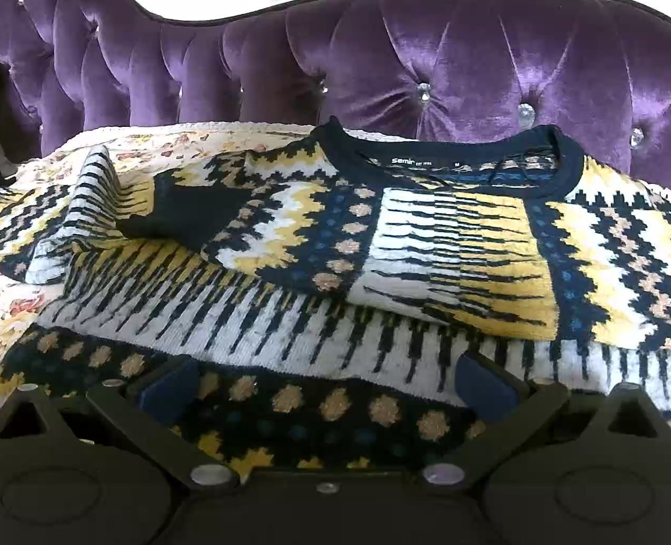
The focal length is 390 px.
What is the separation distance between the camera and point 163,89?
40.8 cm

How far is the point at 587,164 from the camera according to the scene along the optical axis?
222 millimetres

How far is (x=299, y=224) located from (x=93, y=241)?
0.411 ft

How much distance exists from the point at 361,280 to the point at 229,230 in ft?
0.257

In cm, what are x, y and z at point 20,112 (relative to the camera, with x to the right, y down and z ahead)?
(-50.5, -25.7, 44.0)

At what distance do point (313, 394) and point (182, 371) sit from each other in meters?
0.044

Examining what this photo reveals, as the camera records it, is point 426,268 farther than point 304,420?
Yes

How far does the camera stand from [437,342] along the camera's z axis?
14.2cm

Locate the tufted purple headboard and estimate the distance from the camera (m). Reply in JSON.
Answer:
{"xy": [431, 65], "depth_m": 0.273}

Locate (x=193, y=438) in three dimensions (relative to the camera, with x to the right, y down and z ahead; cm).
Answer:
(-4.6, 5.4, 11.3)

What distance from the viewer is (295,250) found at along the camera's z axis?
185 mm

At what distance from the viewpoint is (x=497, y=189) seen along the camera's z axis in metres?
0.227

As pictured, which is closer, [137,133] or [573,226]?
[573,226]

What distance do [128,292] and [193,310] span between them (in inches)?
1.64

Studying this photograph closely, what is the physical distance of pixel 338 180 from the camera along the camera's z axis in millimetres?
256

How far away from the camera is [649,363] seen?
114 mm

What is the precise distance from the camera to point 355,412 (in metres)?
0.121

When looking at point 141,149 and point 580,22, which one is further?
point 141,149
